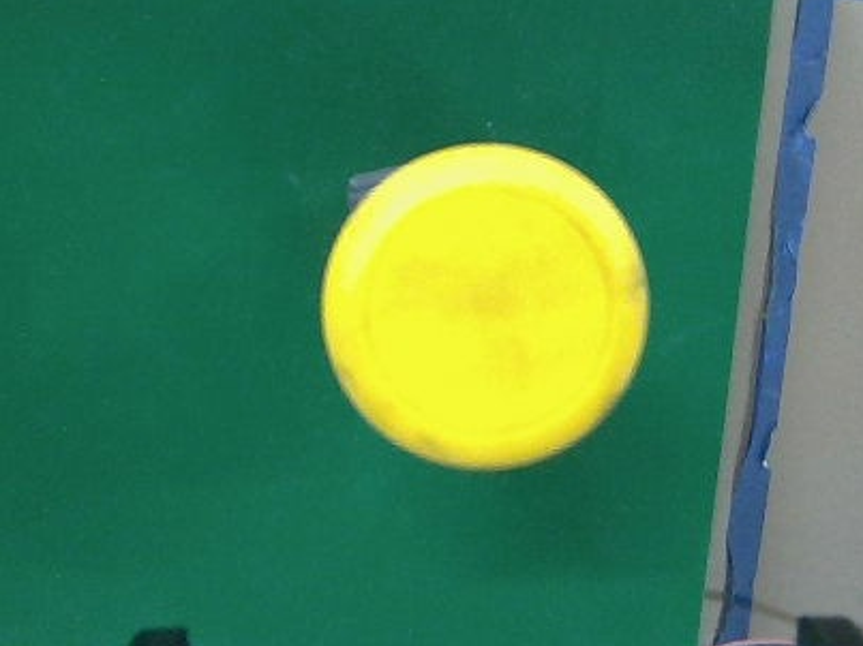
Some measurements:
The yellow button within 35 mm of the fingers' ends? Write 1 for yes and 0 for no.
0
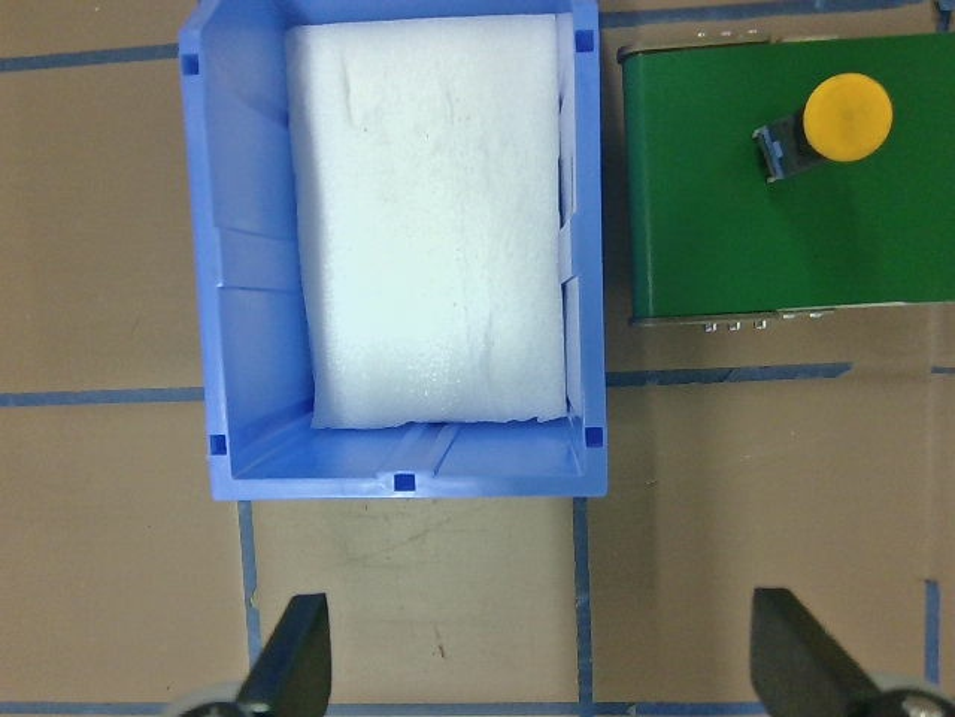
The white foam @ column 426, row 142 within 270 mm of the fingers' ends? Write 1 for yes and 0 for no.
0
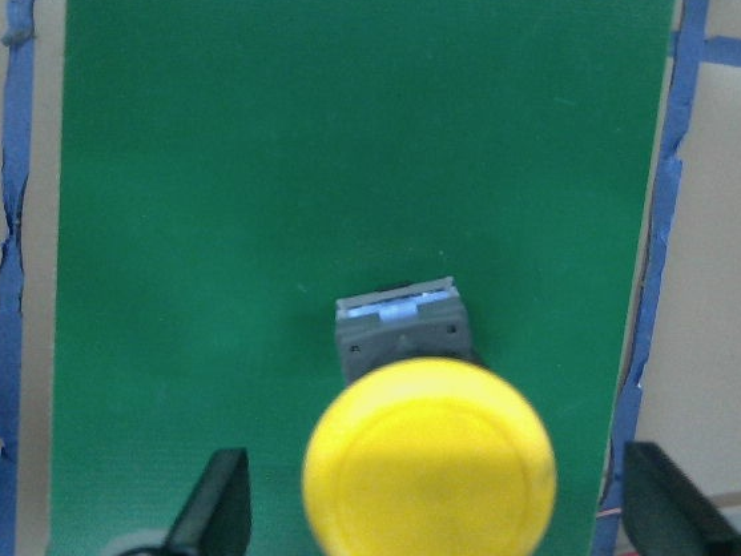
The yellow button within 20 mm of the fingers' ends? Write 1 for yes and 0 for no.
0
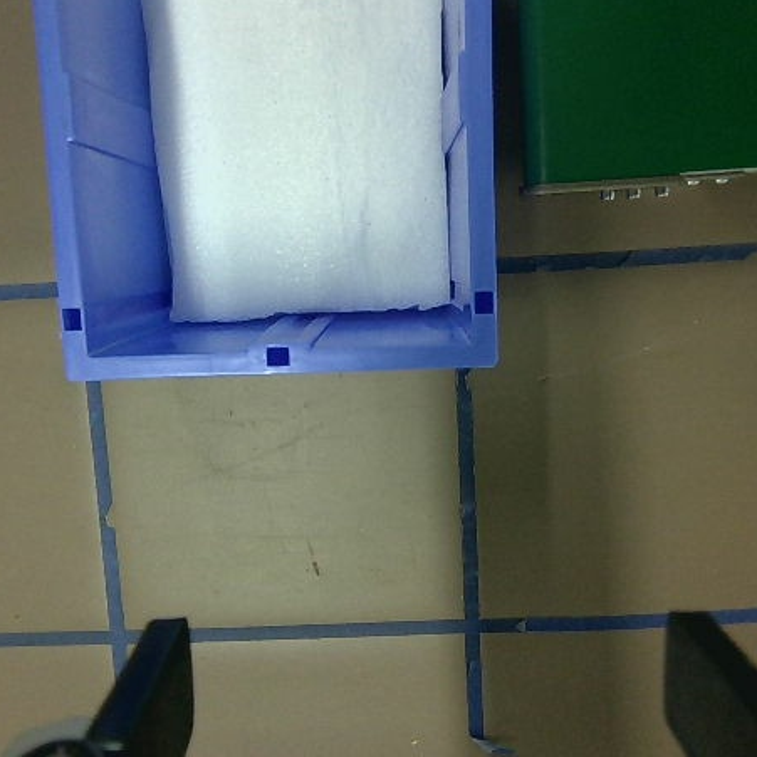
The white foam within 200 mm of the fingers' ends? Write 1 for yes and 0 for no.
0
